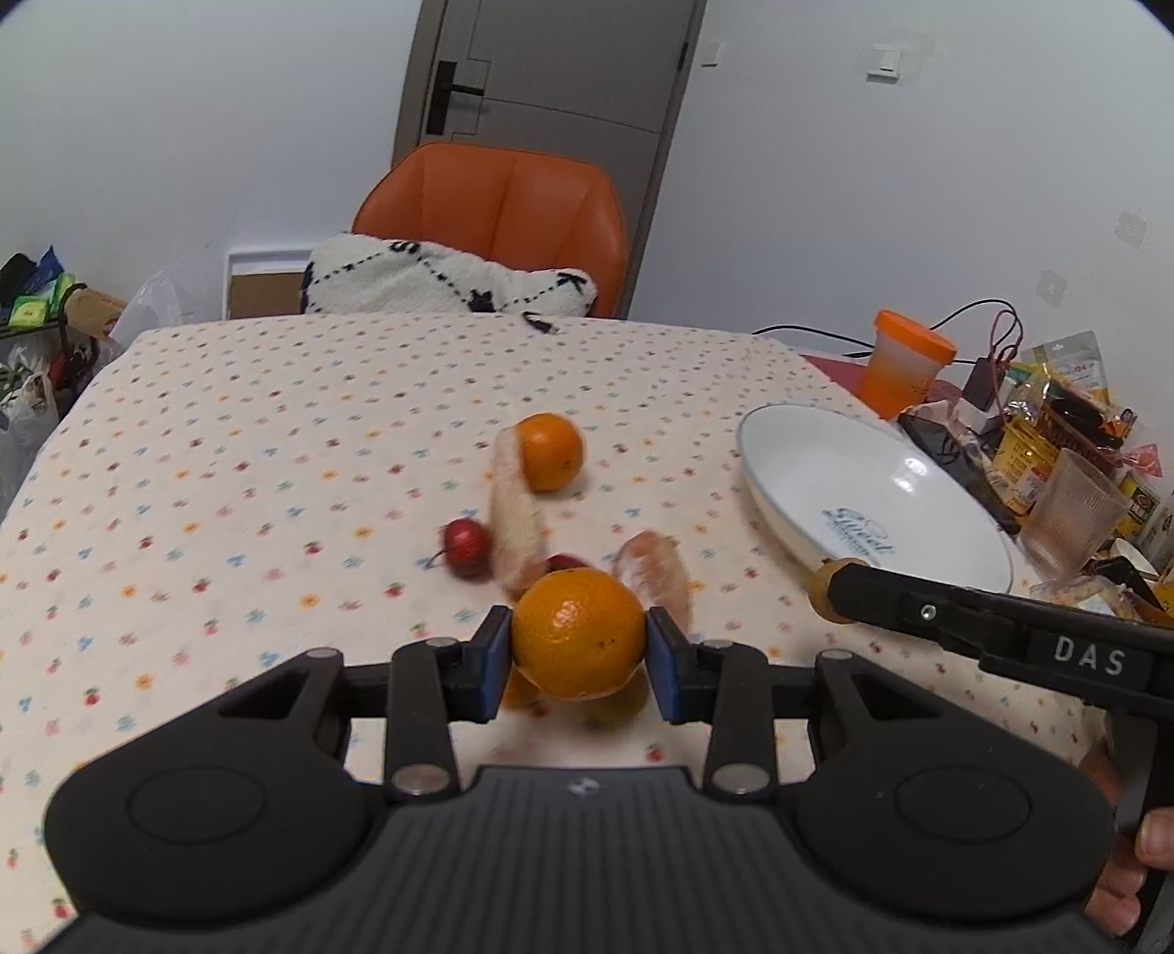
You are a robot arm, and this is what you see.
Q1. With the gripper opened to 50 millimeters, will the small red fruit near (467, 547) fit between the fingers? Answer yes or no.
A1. Yes.

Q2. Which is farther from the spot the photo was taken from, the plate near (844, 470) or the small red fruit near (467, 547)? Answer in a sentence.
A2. Depth comparison of the plate near (844, 470) and the small red fruit near (467, 547): the farther is the plate.

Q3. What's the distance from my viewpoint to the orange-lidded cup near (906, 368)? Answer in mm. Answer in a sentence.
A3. Relative to the camera, the orange-lidded cup near (906, 368) sits at a depth of 504 millimeters.

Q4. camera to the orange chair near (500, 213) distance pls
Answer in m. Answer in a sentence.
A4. The range from the camera to the orange chair near (500, 213) is 0.887 meters.

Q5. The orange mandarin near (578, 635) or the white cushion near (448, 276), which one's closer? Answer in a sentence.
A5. Of the white cushion near (448, 276) and the orange mandarin near (578, 635), nearest the camera position is the orange mandarin.

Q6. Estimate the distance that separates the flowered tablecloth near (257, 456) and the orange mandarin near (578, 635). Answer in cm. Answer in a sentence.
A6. Taking depth into account, the flowered tablecloth near (257, 456) and the orange mandarin near (578, 635) are 23.6 centimeters apart.

